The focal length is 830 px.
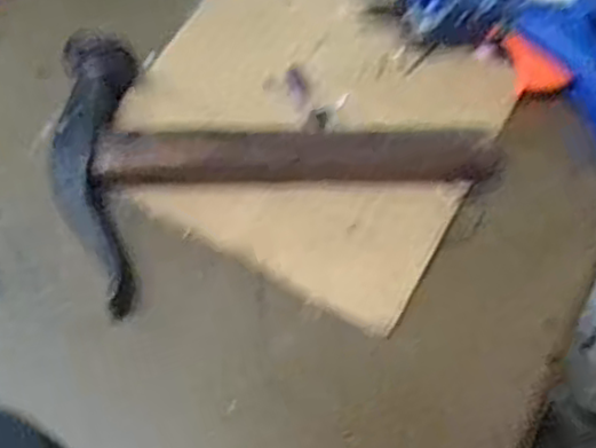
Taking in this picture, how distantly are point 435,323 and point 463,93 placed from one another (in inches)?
4.58

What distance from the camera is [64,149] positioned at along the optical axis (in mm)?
325

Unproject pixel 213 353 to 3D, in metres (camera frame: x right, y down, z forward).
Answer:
(-0.032, 0.049, 0.314)

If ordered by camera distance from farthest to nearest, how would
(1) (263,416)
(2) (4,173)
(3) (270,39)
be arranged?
(3) (270,39), (2) (4,173), (1) (263,416)

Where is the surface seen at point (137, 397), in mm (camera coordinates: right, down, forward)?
(-59, 64, 302)

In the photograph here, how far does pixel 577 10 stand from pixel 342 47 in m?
0.11

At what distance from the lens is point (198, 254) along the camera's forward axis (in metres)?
0.33

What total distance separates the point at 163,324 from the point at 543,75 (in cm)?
21.0

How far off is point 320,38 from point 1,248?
180 millimetres

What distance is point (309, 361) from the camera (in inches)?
12.49

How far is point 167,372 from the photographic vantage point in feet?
1.01

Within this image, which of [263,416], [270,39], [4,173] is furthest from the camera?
[270,39]

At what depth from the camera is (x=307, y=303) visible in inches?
12.91

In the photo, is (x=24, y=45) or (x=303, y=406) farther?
(x=24, y=45)

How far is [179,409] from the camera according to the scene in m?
0.30

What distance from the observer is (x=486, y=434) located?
31.1 centimetres

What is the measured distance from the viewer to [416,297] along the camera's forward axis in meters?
0.34

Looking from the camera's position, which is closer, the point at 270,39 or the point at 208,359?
the point at 208,359

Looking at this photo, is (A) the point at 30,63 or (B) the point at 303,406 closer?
(B) the point at 303,406

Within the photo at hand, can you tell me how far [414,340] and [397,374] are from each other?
0.053 ft

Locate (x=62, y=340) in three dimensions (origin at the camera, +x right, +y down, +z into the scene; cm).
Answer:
(-9.0, 4.4, 31.0)

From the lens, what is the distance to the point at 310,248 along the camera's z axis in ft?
1.11

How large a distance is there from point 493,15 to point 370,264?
0.14m
